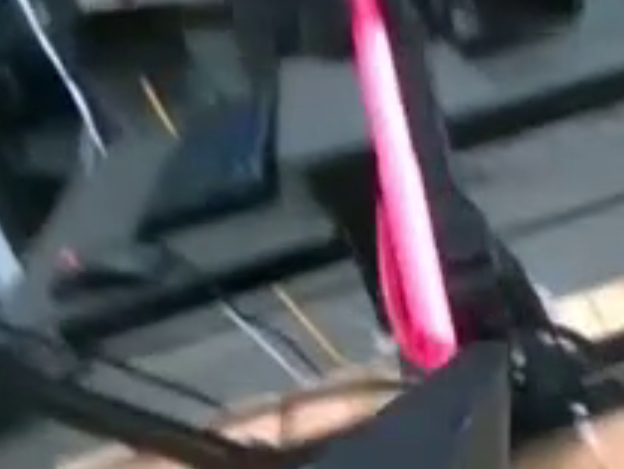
what's the real distance pixel x=598, y=425 to pixel x=267, y=261
Answer: Pixel x=267, y=261 lies at a distance from pixel x=598, y=425 of about 46.3 centimeters.
Has pixel x=210, y=288 got more than 260 centimeters of space between it and the camera? (Y/N)
Answer: N
how far away is pixel x=225, y=461 from the camera in this shot
Answer: The distance from the camera to pixel x=225, y=461 is 70.3 centimeters.
What's the spatial distance between pixel x=574, y=249 and pixel x=225, y=461?
Answer: The 3D distance between pixel x=574, y=249 and pixel x=225, y=461 comes to 228.4 centimeters.
What depth does the camera see pixel x=598, y=425 at?
Answer: Relative to the camera, pixel x=598, y=425 sits at a depth of 67.4 centimeters.
Find the depth of pixel x=416, y=455.
Answer: The distance from the camera to pixel x=416, y=455 is 7.6 centimeters.
What's the distance from my viewpoint to pixel x=574, y=249?
Answer: In camera coordinates, pixel x=574, y=249 has a depth of 282.8 centimeters.
What's the camera's distance to pixel x=509, y=103?
Answer: From the lens, pixel x=509, y=103 is about 101.5 centimeters away.
